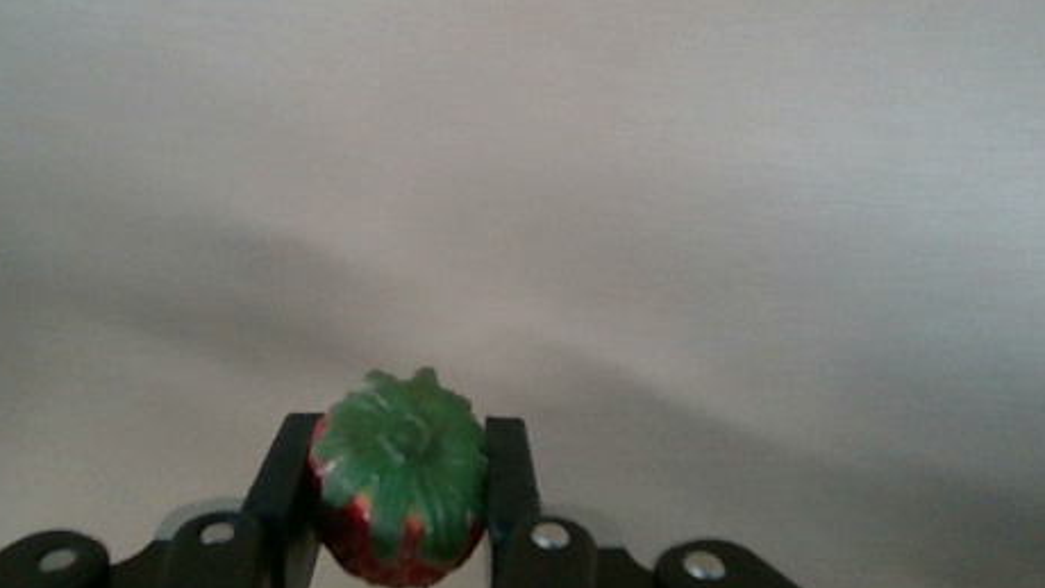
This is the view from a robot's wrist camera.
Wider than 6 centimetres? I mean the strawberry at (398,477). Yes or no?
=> No
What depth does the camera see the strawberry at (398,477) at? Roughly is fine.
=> That's 0.13 metres.
